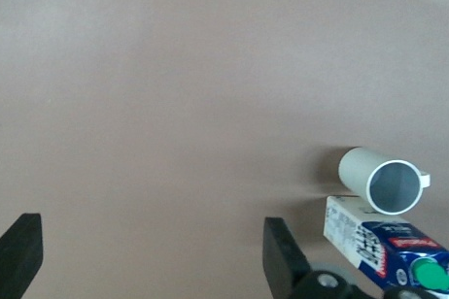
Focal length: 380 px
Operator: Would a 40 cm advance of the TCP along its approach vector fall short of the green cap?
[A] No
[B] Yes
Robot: A
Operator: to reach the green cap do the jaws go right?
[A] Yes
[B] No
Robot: A
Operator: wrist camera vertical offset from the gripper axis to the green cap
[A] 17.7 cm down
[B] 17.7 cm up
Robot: A
